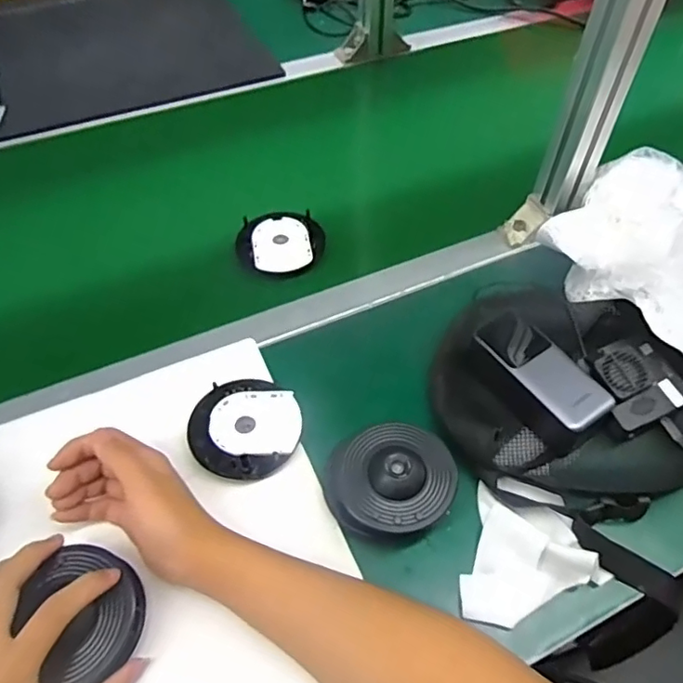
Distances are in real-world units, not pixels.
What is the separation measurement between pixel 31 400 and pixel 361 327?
12.73 inches

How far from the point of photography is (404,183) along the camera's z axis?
0.981 m

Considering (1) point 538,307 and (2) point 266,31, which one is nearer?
(1) point 538,307

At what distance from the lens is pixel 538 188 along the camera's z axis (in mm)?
613

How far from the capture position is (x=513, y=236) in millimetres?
633

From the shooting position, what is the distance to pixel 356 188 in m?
0.979

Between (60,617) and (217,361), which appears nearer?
(60,617)

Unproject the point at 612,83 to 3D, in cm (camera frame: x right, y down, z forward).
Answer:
(23.8, -22.5, 50.0)

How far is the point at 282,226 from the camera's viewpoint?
63.3cm

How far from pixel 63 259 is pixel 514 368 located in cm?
70.6

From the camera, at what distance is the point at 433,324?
63.4 centimetres

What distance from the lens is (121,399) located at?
0.516 meters

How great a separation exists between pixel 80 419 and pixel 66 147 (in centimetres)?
46.2

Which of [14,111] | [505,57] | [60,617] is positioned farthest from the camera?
[505,57]

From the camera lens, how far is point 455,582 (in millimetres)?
427

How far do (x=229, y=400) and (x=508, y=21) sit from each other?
0.749 metres

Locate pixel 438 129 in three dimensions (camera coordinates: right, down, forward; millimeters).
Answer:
(158, -344, 940)

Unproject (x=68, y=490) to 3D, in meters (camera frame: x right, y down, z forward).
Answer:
(-0.203, 0.112, 0.432)

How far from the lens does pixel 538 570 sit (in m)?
0.423

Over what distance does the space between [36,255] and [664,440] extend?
0.846 metres

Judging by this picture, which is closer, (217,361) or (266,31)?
(217,361)

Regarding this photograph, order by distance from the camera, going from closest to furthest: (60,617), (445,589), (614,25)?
1. (60,617)
2. (445,589)
3. (614,25)

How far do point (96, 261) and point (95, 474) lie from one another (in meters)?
0.544
